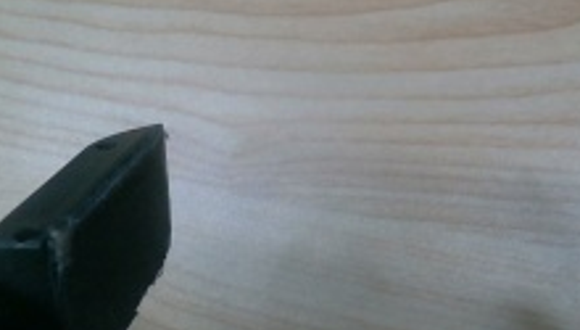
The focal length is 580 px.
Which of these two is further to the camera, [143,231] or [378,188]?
[378,188]

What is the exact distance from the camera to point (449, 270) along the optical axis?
124 millimetres

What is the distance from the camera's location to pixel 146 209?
88mm

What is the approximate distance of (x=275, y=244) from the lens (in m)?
0.13

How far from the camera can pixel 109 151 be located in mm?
86

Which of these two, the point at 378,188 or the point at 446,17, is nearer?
the point at 378,188

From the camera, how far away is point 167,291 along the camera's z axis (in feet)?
0.43

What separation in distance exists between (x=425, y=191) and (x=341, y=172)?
0.068 ft

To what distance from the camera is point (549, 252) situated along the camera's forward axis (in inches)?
4.83

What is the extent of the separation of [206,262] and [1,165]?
6.4cm

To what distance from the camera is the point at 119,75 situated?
0.17 meters

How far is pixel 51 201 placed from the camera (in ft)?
0.23

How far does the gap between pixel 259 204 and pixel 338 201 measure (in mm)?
19

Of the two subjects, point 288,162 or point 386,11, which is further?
point 386,11

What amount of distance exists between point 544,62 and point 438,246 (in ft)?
0.20

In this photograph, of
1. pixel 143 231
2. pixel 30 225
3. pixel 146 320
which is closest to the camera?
pixel 30 225

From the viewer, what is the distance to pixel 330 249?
0.427 ft

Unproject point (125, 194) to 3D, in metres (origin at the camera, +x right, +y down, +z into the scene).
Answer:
(-0.023, 0.004, 0.082)

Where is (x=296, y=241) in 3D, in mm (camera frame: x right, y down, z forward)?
(2, 17, 132)

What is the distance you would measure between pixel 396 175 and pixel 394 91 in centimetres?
2.5

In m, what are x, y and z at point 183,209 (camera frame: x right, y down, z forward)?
(-0.025, 0.011, 0.140)

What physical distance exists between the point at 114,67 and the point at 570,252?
0.422 ft

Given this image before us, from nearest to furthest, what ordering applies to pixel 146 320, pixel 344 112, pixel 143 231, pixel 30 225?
1. pixel 30 225
2. pixel 143 231
3. pixel 146 320
4. pixel 344 112
